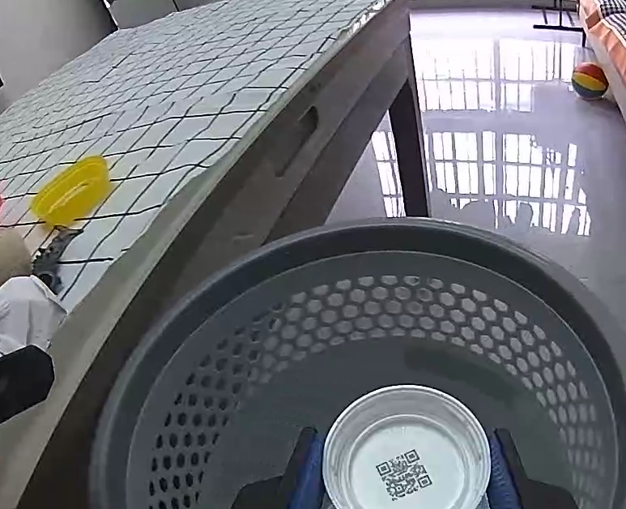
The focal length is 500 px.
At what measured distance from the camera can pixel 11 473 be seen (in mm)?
194

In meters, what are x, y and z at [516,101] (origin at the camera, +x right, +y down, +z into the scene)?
(0.839, -0.684, 1.951)

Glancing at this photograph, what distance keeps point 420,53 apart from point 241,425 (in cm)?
268.2

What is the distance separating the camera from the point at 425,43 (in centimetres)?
274.5

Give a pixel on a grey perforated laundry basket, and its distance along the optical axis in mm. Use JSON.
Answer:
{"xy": [271, 344], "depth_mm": 324}

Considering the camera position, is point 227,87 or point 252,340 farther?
point 227,87

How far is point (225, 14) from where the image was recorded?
0.868 m

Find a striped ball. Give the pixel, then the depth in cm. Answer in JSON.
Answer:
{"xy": [592, 81], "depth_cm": 177.8}

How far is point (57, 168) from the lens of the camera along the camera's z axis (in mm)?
465

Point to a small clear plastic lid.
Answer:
(406,475)

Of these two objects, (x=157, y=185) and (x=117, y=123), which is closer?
(x=157, y=185)

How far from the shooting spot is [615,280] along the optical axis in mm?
1097

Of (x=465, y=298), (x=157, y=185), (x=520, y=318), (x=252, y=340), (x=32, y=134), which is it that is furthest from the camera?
(x=32, y=134)

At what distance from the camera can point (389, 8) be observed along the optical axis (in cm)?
68.5

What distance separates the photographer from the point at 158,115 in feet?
1.556

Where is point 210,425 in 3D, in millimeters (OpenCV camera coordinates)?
(-68, 105, 299)

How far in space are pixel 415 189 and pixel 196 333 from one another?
0.881 meters

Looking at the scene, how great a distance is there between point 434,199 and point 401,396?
1.463m

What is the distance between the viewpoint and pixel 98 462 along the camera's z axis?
21.1cm

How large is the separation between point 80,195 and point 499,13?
3498 mm
